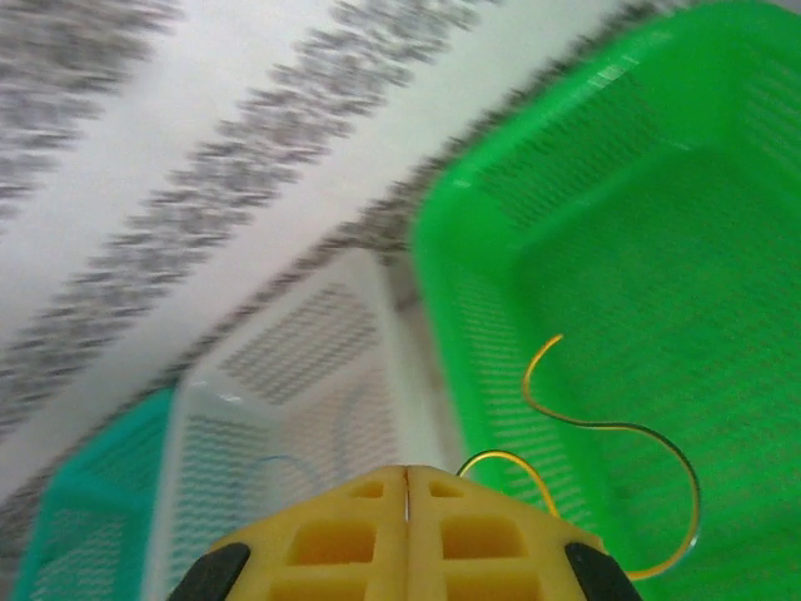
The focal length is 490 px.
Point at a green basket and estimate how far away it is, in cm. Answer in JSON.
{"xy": [623, 219], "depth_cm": 38.6}
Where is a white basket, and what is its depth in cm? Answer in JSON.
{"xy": [309, 400], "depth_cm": 51.5}
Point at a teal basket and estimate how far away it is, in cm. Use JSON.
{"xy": [88, 550], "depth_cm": 57.7}
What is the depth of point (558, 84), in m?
0.36
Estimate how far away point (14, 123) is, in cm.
33.7
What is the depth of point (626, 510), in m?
0.29
